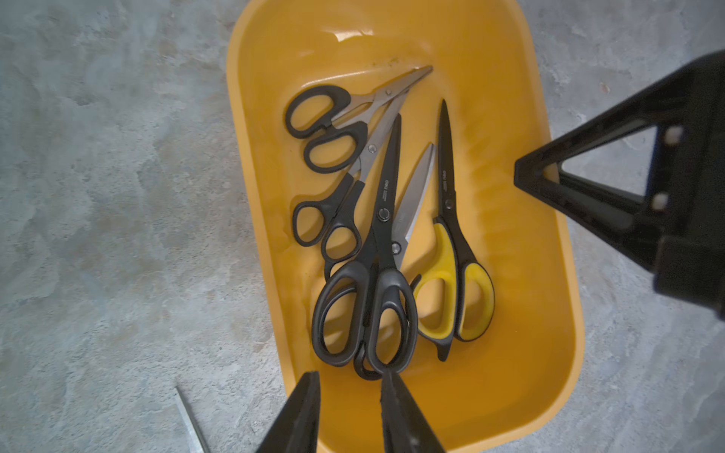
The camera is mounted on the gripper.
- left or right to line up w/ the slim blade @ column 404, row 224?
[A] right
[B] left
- A
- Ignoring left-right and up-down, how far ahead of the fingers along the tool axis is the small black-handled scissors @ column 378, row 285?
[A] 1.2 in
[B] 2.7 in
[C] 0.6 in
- B
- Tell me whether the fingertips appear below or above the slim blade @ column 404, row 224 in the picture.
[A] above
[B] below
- B
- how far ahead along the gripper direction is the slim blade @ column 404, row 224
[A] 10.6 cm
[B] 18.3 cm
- A
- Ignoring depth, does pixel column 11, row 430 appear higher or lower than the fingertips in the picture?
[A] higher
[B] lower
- B
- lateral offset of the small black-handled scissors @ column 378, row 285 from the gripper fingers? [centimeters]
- Right by 1.4 cm.
